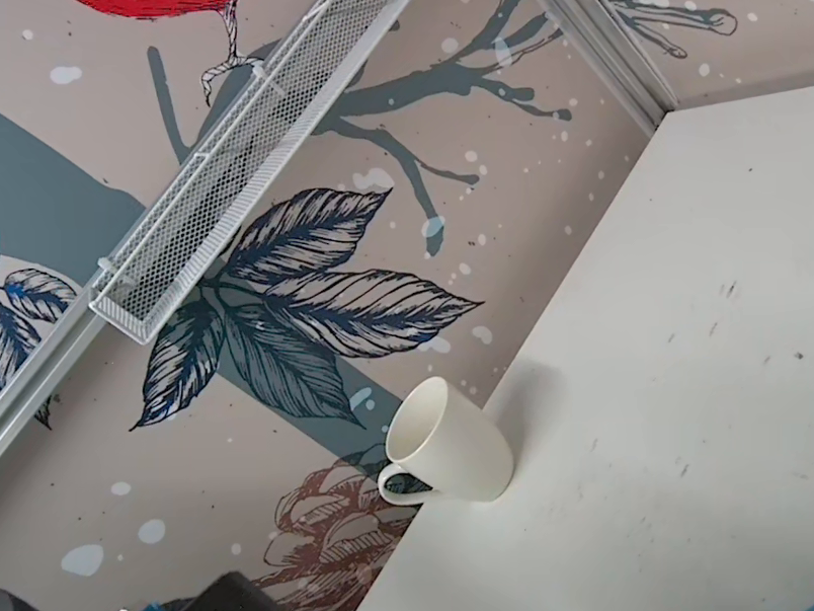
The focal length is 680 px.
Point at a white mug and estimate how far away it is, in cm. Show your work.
Position in the image: (448, 447)
Edge pixels: (386, 442), (503, 437)
Span in pixels = √((503 - 386)² + (442 - 437)²) = 117 px
Real span ≈ 10.8 cm
Distance = focal length × real span / span in pixels = 680 × 10.8 / 117 = 62.8 cm
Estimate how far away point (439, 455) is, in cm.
59.0
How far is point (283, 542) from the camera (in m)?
0.731
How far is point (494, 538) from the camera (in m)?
0.605
